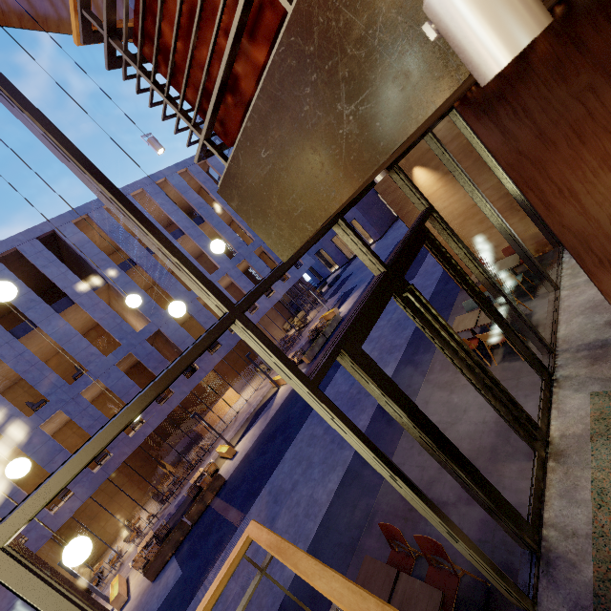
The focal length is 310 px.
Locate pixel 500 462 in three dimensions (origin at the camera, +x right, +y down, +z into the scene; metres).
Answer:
(3.12, 2.51, 4.89)

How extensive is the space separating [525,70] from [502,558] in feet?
19.9

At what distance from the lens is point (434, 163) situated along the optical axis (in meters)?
8.46

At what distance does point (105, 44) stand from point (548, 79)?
4.57 meters

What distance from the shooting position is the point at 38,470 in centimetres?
1878

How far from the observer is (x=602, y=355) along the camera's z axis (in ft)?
16.4

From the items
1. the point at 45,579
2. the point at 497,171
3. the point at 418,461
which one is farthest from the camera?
the point at 497,171

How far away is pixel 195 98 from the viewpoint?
1697 mm

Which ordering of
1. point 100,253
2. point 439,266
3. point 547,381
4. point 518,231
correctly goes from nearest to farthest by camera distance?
1. point 547,381
2. point 518,231
3. point 439,266
4. point 100,253

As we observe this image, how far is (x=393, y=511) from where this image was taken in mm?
5660

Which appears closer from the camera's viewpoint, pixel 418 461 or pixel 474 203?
pixel 418 461

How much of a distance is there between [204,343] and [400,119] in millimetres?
2103

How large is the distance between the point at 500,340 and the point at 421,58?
669 cm

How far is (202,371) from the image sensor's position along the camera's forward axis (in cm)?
1880

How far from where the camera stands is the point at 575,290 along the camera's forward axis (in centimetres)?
652

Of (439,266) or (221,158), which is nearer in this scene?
(221,158)

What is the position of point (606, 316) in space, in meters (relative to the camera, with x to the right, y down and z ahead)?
(5.41, 0.20, 5.49)

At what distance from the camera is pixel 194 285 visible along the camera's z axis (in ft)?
9.04

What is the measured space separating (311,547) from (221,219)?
2375 centimetres

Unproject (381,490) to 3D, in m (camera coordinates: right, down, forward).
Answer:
(1.55, 3.78, 6.26)

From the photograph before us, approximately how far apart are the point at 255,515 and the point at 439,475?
22.9ft

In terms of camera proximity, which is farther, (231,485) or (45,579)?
(231,485)

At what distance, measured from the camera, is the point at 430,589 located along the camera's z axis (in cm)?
354
